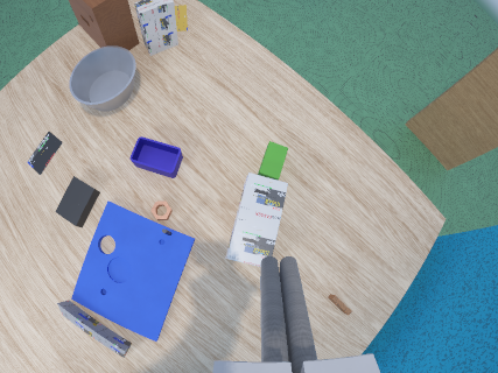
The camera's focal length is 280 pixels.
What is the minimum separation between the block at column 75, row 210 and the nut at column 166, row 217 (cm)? 11
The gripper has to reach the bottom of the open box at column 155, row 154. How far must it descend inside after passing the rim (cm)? 3
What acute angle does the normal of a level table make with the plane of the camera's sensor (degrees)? 74
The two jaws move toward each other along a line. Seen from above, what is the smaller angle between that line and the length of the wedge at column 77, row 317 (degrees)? 26
